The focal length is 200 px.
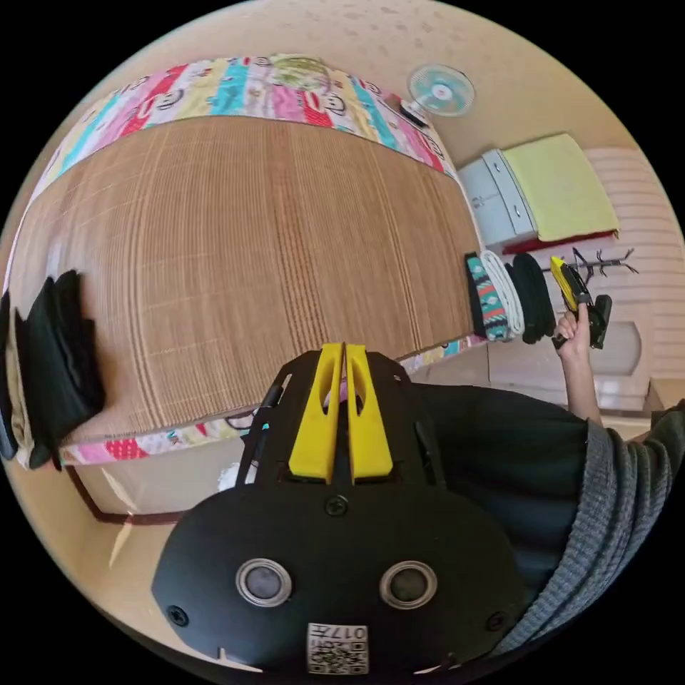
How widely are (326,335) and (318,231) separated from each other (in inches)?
8.77

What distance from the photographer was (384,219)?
465 millimetres

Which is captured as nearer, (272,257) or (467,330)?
(272,257)

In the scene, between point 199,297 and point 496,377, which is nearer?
point 199,297

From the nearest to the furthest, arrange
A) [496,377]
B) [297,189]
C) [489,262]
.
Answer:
[297,189]
[489,262]
[496,377]

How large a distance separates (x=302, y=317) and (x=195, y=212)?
29.9 centimetres

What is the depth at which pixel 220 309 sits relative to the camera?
0.293 m

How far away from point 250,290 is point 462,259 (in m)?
0.726

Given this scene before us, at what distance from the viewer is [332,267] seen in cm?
39.3

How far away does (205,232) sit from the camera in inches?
10.69

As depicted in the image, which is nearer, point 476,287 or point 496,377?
point 476,287

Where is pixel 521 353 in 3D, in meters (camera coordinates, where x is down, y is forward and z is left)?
(0.042, 1.562, -1.750)

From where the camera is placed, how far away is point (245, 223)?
307 millimetres

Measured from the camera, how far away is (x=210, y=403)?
0.281 m

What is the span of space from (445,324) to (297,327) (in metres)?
0.447

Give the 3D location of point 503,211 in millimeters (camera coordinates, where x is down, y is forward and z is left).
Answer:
(-1095, 1067, -1244)

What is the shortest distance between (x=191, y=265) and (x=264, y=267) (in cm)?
13.4

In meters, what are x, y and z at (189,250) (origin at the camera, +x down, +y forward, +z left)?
(-0.172, 0.260, 0.276)

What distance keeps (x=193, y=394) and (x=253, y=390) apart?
0.107 m

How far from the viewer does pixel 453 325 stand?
1.942 ft

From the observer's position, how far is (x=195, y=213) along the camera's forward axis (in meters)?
0.256

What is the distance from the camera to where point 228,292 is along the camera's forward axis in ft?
0.983

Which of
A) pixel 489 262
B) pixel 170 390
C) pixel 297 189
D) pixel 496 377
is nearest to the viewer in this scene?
pixel 170 390
